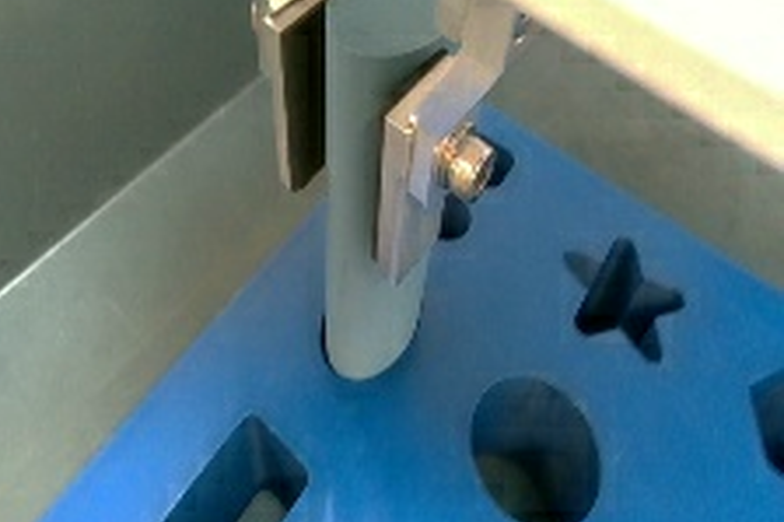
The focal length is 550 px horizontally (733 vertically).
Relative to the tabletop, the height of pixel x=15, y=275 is 0.0 centimeters.
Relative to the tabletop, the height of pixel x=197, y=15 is 4.2 centimeters.
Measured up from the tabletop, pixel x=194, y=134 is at 0.0 centimeters.
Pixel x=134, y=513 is 4.9 centimeters above the tabletop.
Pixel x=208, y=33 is 3.2 centimeters above the tabletop.
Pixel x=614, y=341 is 5.0 centimeters above the tabletop.
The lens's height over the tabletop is 21.6 centimeters.
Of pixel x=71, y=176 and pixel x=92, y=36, pixel x=71, y=176 is lower.
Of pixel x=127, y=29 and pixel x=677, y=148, pixel x=127, y=29 is higher.
